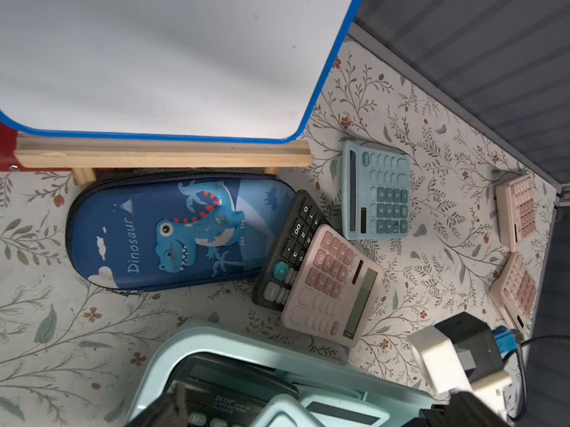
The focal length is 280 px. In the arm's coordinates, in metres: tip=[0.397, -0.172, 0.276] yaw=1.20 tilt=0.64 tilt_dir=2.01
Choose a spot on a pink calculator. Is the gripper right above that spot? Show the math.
Pink calculator: at (330, 283)
Where the gripper would land: (210, 290)
Offset right in the picture ~ 0.134 m
Offset up in the picture ~ 0.005 m
Picture right, in the arm's axes = (cos(yaw), sin(yaw)) = (cos(1.20), sin(1.20)) = (0.362, 0.932)
Picture up, in the arm's axes = (-sin(yaw), cos(yaw)) = (-0.932, 0.362)
Move = offset right * picture right + offset up * picture up = 0.134 * (0.362, 0.932) + 0.005 * (-0.932, 0.362) = (0.044, 0.127) m
Goal = tip + move = (0.397, -0.172) + (0.044, 0.127) = (0.441, -0.045) m
Distance to move = sqrt(0.044**2 + 0.127**2) = 0.134 m
Lined up (within 0.02 m)? 0.134 >= 0.02, so no
